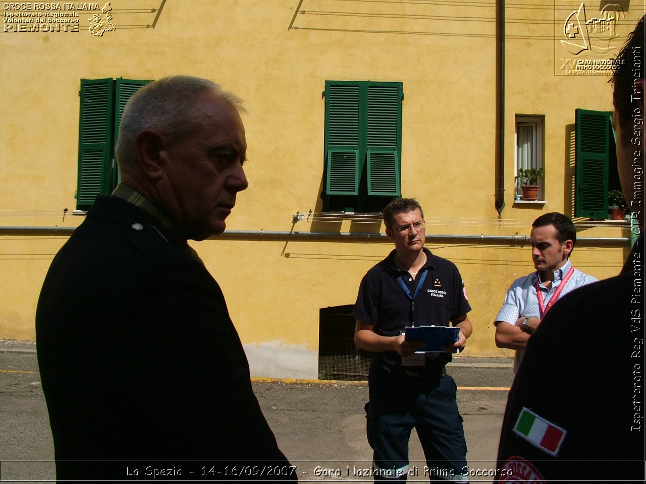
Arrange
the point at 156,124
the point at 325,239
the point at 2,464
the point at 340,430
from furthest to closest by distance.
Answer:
the point at 325,239 → the point at 340,430 → the point at 2,464 → the point at 156,124

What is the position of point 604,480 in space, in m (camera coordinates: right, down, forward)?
(0.37, 0.32, 0.79)

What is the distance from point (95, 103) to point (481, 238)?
607 centimetres

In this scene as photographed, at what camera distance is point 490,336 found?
28.8ft

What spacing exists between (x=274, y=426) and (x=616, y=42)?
7.73 meters

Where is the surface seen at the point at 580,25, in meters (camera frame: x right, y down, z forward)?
(3.89, -3.28, 9.05)

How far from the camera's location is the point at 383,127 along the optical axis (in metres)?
8.88

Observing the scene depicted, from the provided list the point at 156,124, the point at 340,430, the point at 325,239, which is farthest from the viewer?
the point at 325,239

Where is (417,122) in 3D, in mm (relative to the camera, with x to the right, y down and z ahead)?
(1412, -1789, 8922)

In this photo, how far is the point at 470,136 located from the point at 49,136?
20.7 ft

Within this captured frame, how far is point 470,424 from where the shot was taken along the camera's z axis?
627 centimetres

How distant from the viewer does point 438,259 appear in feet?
13.0

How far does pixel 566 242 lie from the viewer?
3691 mm

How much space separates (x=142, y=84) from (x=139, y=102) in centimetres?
764

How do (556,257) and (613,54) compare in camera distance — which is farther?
(613,54)

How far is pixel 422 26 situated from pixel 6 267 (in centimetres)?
718

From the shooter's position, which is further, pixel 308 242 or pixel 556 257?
pixel 308 242

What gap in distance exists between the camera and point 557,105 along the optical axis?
9.00 meters

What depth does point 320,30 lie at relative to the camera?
8867 millimetres

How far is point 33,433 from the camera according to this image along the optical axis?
18.4 feet

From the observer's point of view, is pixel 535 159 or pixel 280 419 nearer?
pixel 280 419

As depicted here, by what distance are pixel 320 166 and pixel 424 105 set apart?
180 cm

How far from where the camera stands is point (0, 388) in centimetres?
722
